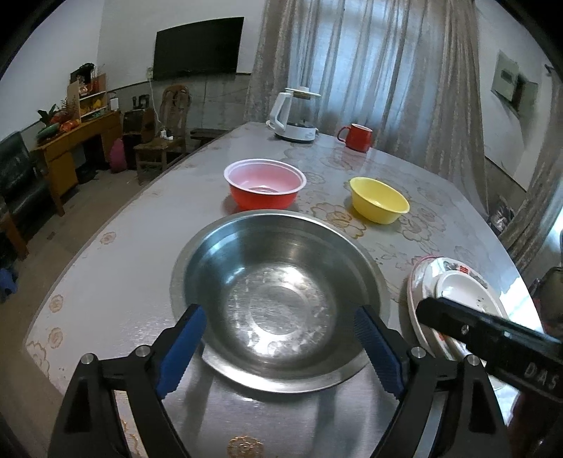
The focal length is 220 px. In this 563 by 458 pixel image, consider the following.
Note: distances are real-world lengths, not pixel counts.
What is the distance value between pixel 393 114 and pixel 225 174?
1.824 metres

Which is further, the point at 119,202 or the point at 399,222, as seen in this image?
the point at 119,202

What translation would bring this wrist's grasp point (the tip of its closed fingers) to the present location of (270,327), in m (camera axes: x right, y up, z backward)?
(-0.009, -0.038, -0.054)

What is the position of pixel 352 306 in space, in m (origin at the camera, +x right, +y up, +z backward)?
(0.067, -0.057, -0.189)

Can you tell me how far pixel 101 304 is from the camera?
0.162 m

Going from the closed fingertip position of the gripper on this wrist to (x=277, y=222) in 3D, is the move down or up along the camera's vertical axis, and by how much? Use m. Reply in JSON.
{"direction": "up", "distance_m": 0.059}

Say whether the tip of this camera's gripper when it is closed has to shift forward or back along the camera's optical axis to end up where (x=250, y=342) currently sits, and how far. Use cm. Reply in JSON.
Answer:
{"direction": "forward", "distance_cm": 4.0}

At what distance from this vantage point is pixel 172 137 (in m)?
1.787

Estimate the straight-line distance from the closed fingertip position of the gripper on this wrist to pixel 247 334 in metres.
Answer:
0.068

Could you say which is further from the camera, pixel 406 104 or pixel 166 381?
pixel 406 104

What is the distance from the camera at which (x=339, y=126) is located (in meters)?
1.591

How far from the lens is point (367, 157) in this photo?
0.637 m

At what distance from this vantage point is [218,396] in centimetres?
13.3

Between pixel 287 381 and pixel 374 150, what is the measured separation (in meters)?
0.869

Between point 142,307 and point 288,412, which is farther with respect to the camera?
point 142,307

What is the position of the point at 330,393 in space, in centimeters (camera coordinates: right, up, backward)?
(4.2, -12.1, -14.5)

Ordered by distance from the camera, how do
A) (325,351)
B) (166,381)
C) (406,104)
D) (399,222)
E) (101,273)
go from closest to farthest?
(166,381) → (325,351) → (101,273) → (399,222) → (406,104)

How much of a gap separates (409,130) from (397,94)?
328mm

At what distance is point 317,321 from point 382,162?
0.647m

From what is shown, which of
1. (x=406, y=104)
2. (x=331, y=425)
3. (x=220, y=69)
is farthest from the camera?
(x=220, y=69)

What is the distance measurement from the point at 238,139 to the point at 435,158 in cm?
169.7

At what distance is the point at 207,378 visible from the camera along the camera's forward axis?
0.142 metres

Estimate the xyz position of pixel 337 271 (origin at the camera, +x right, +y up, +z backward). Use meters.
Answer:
(0.059, -0.026, -0.212)

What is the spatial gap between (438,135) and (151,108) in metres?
2.824

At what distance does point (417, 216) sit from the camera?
0.397m

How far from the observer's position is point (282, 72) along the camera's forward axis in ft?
4.539

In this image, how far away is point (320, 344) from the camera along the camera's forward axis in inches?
7.00
